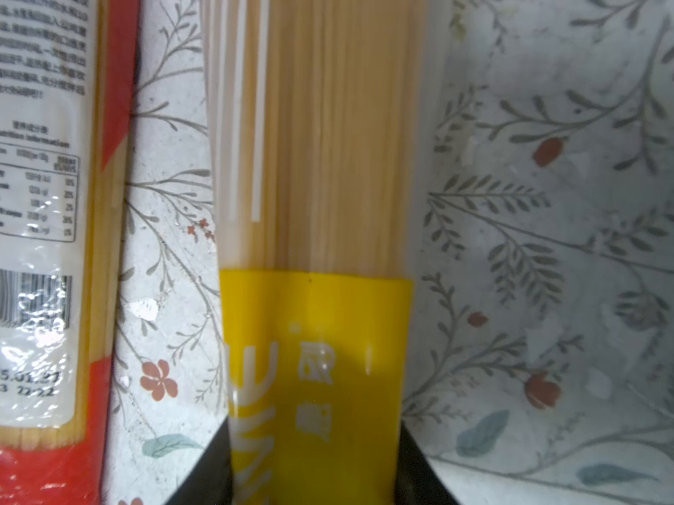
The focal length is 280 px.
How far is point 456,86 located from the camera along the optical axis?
105 millimetres

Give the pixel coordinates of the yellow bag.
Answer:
(313,328)

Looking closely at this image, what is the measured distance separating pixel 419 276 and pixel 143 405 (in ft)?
0.431

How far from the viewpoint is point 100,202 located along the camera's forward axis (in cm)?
10.4

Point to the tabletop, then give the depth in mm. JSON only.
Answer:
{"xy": [558, 218], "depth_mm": 106}

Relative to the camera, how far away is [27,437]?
0.334 feet

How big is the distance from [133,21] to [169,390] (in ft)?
0.480

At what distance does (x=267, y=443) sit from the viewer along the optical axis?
62 millimetres

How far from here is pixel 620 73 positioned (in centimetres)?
10.2

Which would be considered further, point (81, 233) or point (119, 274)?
point (119, 274)

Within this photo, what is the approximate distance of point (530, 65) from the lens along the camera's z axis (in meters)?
0.103

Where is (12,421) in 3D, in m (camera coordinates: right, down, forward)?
(-0.125, 0.061, 0.100)

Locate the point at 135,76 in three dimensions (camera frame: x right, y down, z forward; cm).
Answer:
(-8.6, -7.0, 11.2)

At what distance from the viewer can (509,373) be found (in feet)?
0.363

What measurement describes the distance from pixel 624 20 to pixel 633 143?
3.8 centimetres

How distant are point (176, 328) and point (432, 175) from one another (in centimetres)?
12.0

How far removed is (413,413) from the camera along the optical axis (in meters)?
0.114
